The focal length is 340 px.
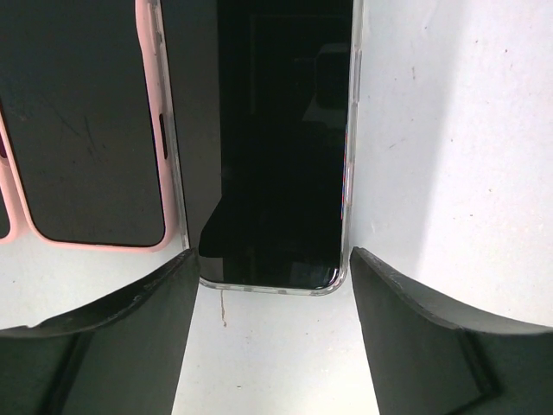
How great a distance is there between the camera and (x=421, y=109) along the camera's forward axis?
5.12 inches

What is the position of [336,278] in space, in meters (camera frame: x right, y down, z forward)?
(0.026, 0.032, 0.156)

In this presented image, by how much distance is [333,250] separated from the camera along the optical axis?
0.150m

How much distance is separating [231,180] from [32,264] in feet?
0.414

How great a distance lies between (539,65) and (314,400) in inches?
7.42

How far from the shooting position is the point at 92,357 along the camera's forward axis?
64mm

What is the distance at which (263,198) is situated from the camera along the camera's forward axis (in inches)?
5.70

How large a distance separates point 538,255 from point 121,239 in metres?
0.186

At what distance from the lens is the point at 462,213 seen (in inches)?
5.59

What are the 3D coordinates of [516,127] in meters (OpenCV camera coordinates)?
(0.091, -0.032, 0.128)

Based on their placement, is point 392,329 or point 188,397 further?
point 188,397

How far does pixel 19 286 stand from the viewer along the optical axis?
187mm

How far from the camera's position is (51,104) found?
0.140 m

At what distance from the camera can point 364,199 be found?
0.476 feet

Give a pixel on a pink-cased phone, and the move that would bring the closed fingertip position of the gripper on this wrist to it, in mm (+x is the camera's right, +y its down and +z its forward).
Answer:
[86,130], offset (-80, -52, -8)

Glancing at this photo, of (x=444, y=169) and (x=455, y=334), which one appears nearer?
(x=455, y=334)

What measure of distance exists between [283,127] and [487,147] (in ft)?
0.265

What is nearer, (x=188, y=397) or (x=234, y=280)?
(x=234, y=280)
